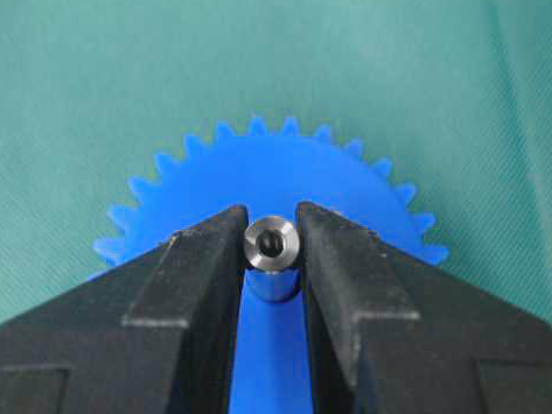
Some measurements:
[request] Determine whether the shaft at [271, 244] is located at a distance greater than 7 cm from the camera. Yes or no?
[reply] yes
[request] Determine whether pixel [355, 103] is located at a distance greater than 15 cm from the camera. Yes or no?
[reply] yes
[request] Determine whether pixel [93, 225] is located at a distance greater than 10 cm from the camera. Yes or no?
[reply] yes
